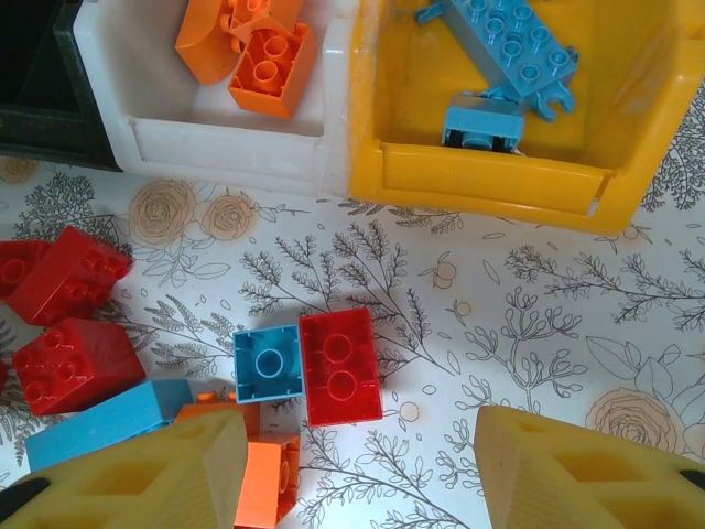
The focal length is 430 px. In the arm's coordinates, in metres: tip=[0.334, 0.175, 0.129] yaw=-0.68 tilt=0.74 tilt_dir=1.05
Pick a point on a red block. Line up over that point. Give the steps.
Red block: at (344, 391)
Where the gripper would land: (392, 408)
Gap right in the image: about -0.019 m
Gap up in the image: about 0.008 m
Image right, in the arm's axes = (cos(yaw), sin(yaw)) = (cos(-0.68), sin(-0.68)) = (0.778, -0.629)
Image up, in the arm's axes = (-sin(yaw), cos(yaw)) = (0.629, 0.778)
Move = gap right * image right + gap up * image up = -0.019 * (0.778, -0.629) + 0.008 * (0.629, 0.778) = (-0.010, 0.018) m
Goal = tip + move = (0.334, 0.175) + (-0.010, 0.018) = (0.324, 0.193) m
Length of the move = sqrt((-0.010)^2 + 0.018^2) = 0.021 m
Already lined up (within 0.02 m)? 0.021 >= 0.02, so no
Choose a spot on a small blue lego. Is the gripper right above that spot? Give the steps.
Small blue lego: at (268, 353)
Where the gripper would land: (392, 408)
Gap right in the image: about -0.054 m
Gap up in the image: about 0.025 m
Image right, in the arm's axes = (cos(yaw), sin(yaw)) = (cos(-0.68), sin(-0.68)) = (0.778, -0.629)
Image up, in the arm's axes = (-sin(yaw), cos(yaw)) = (0.629, 0.778)
Move = gap right * image right + gap up * image up = -0.054 * (0.778, -0.629) + 0.025 * (0.629, 0.778) = (-0.026, 0.053) m
Goal = tip + move = (0.334, 0.175) + (-0.026, 0.053) = (0.308, 0.228) m
Length of the move = sqrt((-0.026)^2 + 0.053^2) = 0.059 m
Lined up (within 0.02 m)? 0.059 >= 0.02, so no
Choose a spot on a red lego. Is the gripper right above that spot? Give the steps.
Red lego: at (72, 280)
Where the gripper would land: (392, 408)
Gap right in the image: about -0.151 m
Gap up in the image: about 0.062 m
Image right, in the arm's axes = (cos(yaw), sin(yaw)) = (cos(-0.68), sin(-0.68)) = (0.778, -0.629)
Image up, in the arm's axes = (-sin(yaw), cos(yaw)) = (0.629, 0.778)
Move = gap right * image right + gap up * image up = -0.151 * (0.778, -0.629) + 0.062 * (0.629, 0.778) = (-0.078, 0.143) m
Goal = tip + move = (0.334, 0.175) + (-0.078, 0.143) = (0.256, 0.318) m
Length of the move = sqrt((-0.078)^2 + 0.143^2) = 0.163 m
Lined up (within 0.02 m)? 0.163 >= 0.02, so no
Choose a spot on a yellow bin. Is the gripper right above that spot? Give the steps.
Yellow bin: at (584, 175)
Where the gripper would land: (392, 408)
Gap right in the image: about 0.083 m
Gap up in the image: about 0.089 m
Image right, in the arm's axes = (cos(yaw), sin(yaw)) = (cos(-0.68), sin(-0.68)) = (0.778, -0.629)
Image up, in the arm's axes = (-sin(yaw), cos(yaw)) = (0.629, 0.778)
Move = gap right * image right + gap up * image up = 0.083 * (0.778, -0.629) + 0.089 * (0.629, 0.778) = (0.121, 0.017) m
Goal = tip + move = (0.334, 0.175) + (0.121, 0.017) = (0.455, 0.192) m
Length of the move = sqrt(0.121^2 + 0.017^2) = 0.122 m
Lined up (within 0.02 m)? 0.122 >= 0.02, so no
